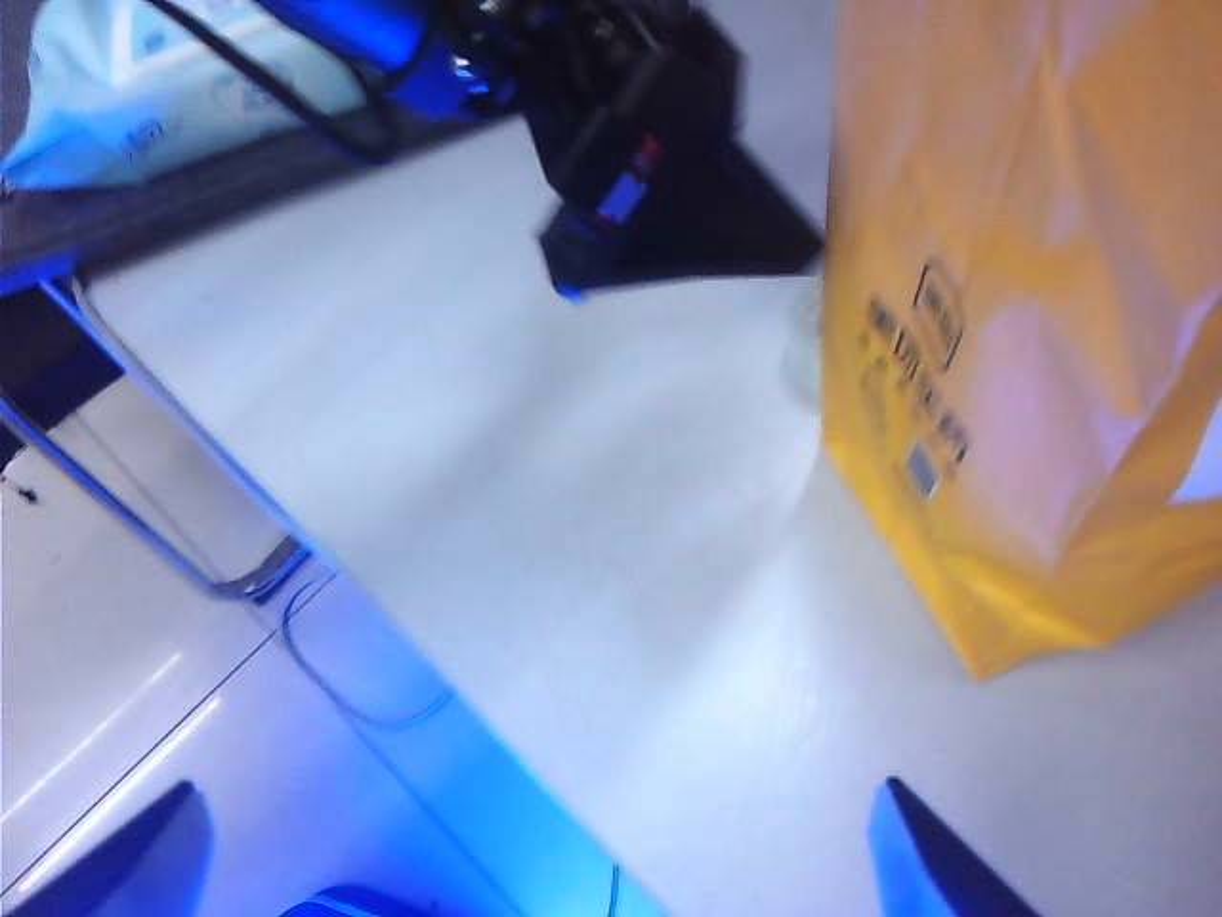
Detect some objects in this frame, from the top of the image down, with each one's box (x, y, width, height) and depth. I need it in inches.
1. yellow plastic bag: [825, 0, 397, 676], 6.2 in
2. light blue plastic package: [0, 0, 363, 189], 14.9 in

